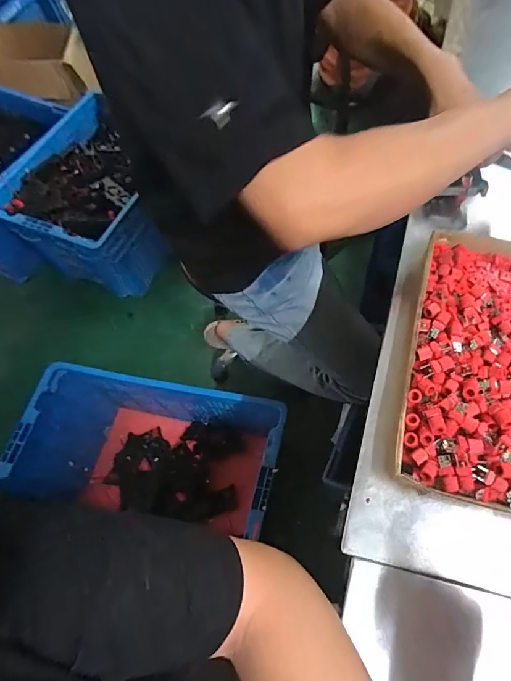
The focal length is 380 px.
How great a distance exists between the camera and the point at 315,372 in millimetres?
837

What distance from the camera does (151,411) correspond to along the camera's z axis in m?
1.211

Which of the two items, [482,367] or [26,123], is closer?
[482,367]

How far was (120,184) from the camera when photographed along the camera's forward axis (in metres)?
1.309

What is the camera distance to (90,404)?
3.792 ft

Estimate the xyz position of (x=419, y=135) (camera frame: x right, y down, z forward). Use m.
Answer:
(0.156, -0.188, 0.346)

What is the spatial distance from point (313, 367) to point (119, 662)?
2.116ft

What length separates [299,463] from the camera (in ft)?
2.732

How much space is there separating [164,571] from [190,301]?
1177 millimetres

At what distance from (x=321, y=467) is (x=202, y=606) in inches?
22.94

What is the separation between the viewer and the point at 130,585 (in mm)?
254

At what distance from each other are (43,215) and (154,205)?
80.9cm

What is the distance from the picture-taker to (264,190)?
33.9cm

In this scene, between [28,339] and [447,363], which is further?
[28,339]

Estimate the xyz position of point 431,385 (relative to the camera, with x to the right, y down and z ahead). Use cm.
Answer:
(18.0, 4.7, 35.8)

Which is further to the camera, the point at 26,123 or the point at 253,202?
the point at 26,123

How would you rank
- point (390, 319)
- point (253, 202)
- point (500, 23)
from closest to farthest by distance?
point (253, 202)
point (390, 319)
point (500, 23)

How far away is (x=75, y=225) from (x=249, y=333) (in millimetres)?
626

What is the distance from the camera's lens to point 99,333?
4.850 ft

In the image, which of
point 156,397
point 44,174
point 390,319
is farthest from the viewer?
point 44,174

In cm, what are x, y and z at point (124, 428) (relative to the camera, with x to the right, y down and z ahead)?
(-36.5, 27.2, 121.3)

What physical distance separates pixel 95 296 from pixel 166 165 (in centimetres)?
111.6

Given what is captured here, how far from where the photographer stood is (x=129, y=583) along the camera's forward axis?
0.253 metres
